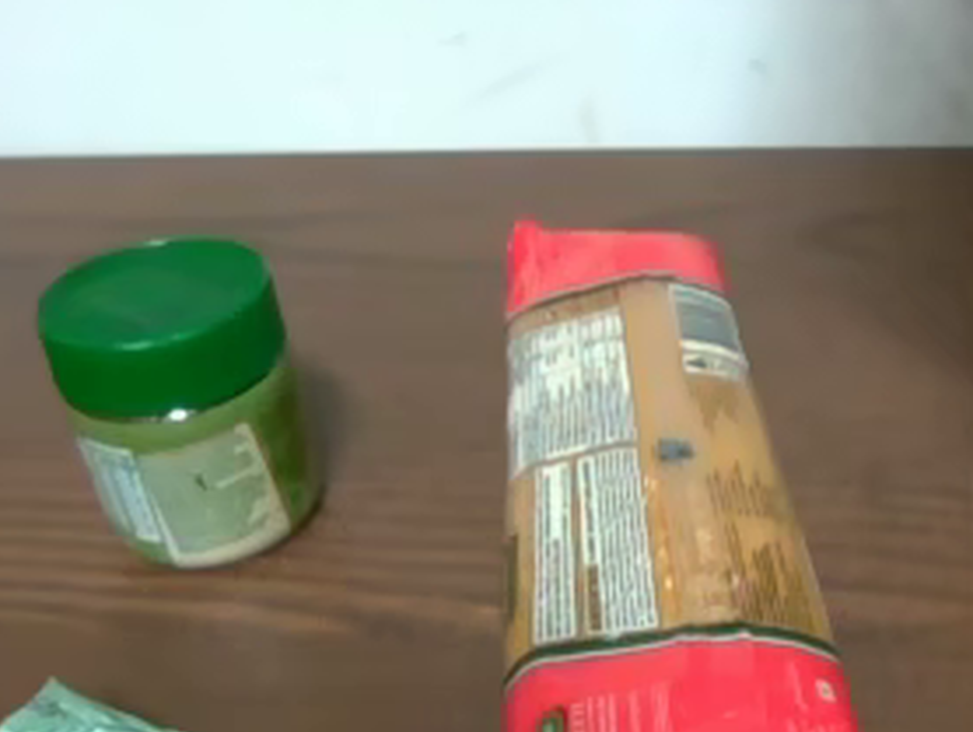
Is the green-lidded jar's pixel x-coordinate greater than half the image width?
no

Someone directly behind the camera, looking where it looks, wants to face the green-lidded jar. Should they turn right or left?
left

